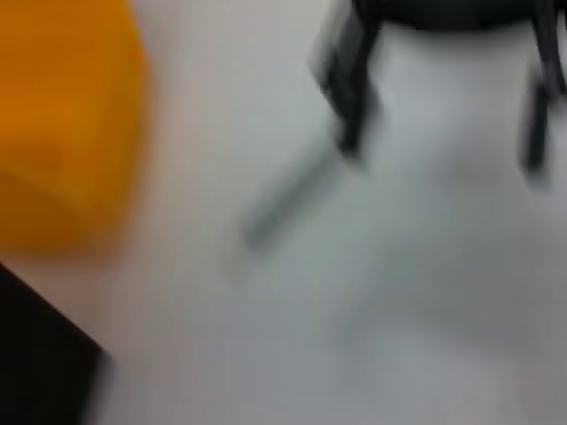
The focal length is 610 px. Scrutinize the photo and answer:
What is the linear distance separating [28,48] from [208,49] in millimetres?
116

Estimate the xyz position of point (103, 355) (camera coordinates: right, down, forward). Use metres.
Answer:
(-0.089, 0.071, 0.303)

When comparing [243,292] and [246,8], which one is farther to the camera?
[246,8]

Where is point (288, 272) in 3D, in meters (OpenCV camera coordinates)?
(0.003, 0.032, 0.321)

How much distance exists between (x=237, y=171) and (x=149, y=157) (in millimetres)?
61

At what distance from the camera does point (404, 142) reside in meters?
0.351

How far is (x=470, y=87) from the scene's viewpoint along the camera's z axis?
0.362 m

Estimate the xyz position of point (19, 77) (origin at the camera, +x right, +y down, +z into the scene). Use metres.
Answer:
(-0.171, -0.088, 0.398)

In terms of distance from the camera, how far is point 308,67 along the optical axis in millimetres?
398

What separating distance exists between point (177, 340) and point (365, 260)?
105 mm

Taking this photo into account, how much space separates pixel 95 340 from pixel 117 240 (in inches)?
2.40

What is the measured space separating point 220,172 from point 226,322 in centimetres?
9.7

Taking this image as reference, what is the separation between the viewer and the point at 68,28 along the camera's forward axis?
367mm

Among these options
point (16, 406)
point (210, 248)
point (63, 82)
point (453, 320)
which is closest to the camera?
point (16, 406)

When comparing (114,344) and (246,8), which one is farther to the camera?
(246,8)

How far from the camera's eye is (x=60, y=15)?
36.2 centimetres

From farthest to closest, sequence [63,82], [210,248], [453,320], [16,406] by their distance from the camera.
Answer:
[63,82] > [210,248] > [453,320] > [16,406]

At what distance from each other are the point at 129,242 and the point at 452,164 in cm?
18.8

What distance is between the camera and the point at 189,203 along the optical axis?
35.9 centimetres

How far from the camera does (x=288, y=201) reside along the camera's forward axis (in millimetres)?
341

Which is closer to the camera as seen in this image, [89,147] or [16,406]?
[16,406]

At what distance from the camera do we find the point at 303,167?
0.356m

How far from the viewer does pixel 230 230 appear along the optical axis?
0.343 metres
